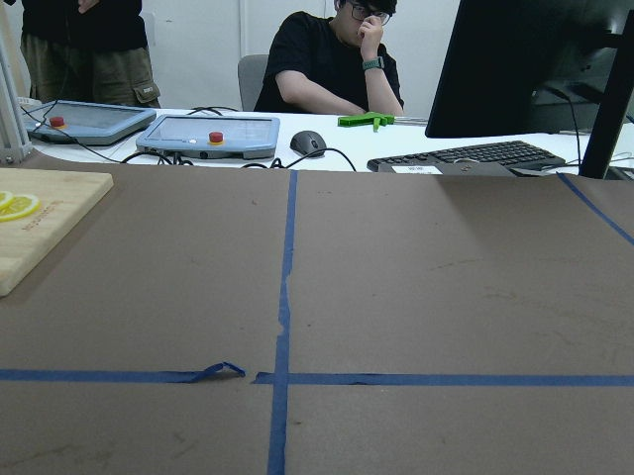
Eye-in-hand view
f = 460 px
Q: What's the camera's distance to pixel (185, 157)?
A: about 96.8cm
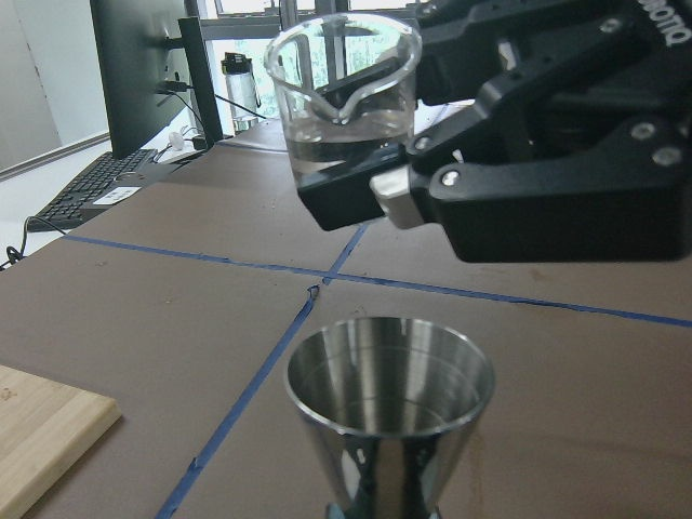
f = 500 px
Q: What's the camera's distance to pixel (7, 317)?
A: about 52.8cm
